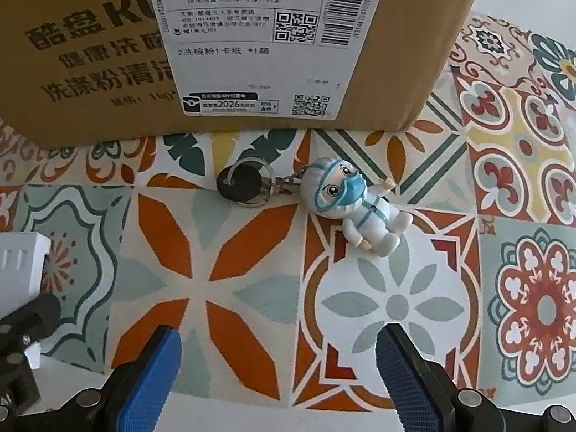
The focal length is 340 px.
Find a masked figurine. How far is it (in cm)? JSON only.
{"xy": [335, 190], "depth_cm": 14.0}
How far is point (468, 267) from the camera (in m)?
0.151
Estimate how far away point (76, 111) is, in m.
0.144
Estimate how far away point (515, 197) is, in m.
0.159
